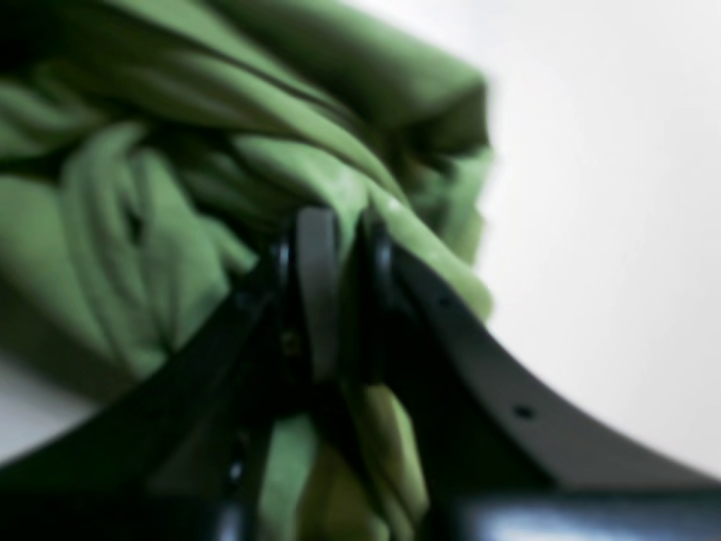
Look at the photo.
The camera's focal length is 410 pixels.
Operator: i need the depth for the surface at <683, 393>
In cm, please. Reply in plain English.
Robot: It's roughly 23.7 cm from the lens.
Operator: the depth at the surface at <10, 333>, in cm? Reply in plain English.
Robot: 14.1 cm.
Operator: At what distance from the camera does the surface at <541, 342> appear, in cm? Reply in plain English.
Robot: The depth is 21.2 cm.
Operator: What's the distance from my viewpoint to the surface at <665, 123>, in cm? Reply in plain English.
Robot: It's about 25.0 cm away.
Operator: If you stretched a string from the surface at <512, 276> straight to the surface at <683, 393>, how long would it be, in cm? Reply in plain English.
Robot: Best guess: 12.9 cm.
Operator: How far from the camera would you say the surface at <553, 152> is, in cm? Reply in plain English.
Robot: The camera is 22.3 cm from the surface at <553, 152>.
Operator: Could you estimate how far the surface at <512, 276> is from the camera, in cm? Reply in plain English.
Robot: Maybe 20.9 cm.
